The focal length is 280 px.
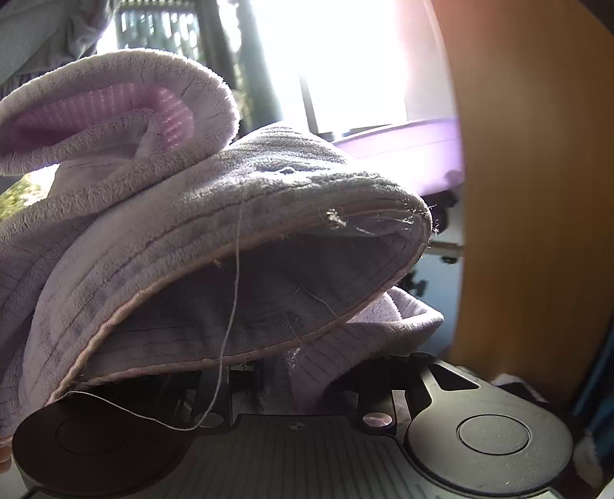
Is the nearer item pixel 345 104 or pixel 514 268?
pixel 514 268

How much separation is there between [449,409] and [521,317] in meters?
0.47

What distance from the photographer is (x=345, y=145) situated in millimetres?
600

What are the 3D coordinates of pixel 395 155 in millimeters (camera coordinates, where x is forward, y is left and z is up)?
(567, -223, 248)

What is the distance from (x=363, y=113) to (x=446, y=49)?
2.790 feet

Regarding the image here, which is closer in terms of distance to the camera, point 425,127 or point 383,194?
point 383,194

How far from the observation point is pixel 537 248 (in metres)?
0.32

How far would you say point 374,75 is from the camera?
93.1 cm

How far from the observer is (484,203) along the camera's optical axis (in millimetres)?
350

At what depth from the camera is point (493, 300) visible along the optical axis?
0.40 m

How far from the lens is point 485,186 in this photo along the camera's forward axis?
33.9cm

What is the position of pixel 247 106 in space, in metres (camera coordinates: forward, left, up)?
(1.416, 0.249, 0.906)

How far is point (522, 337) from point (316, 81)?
4.124 ft

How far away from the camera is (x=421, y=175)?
1.920 ft

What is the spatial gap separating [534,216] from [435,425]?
42.2cm

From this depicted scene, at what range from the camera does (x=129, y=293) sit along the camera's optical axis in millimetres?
50
